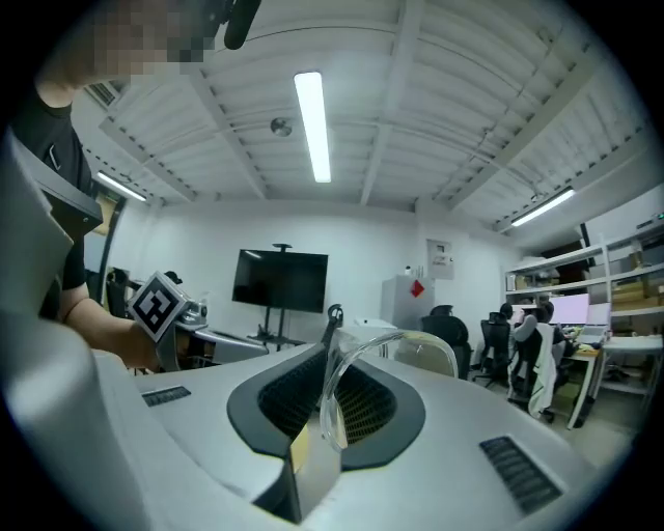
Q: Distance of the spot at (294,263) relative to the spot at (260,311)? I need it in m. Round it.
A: 1.4
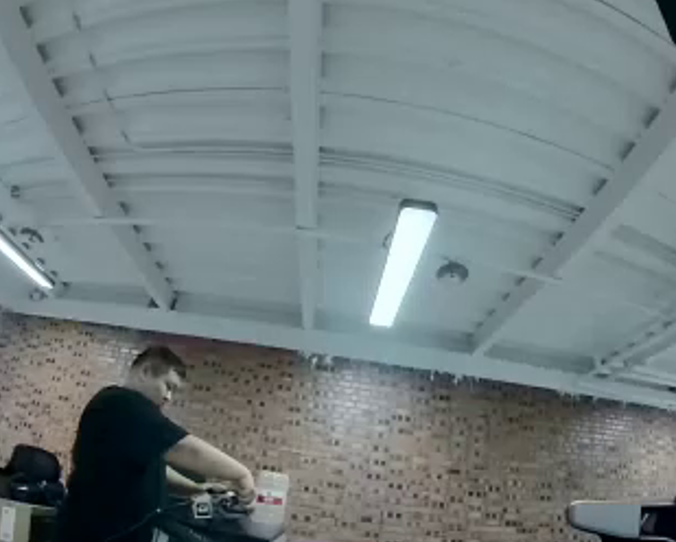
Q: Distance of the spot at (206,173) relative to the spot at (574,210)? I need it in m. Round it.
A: 3.6
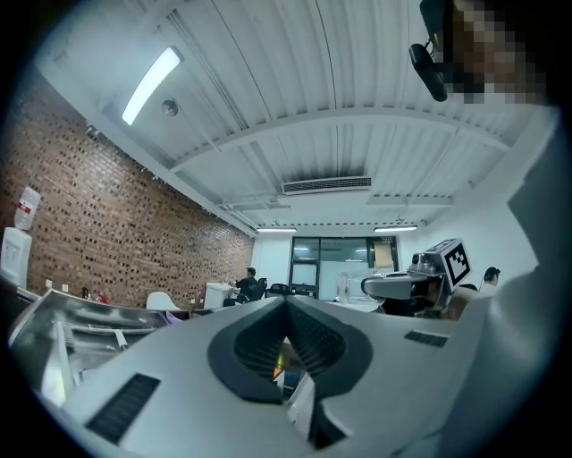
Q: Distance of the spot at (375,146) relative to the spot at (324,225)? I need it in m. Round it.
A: 4.4
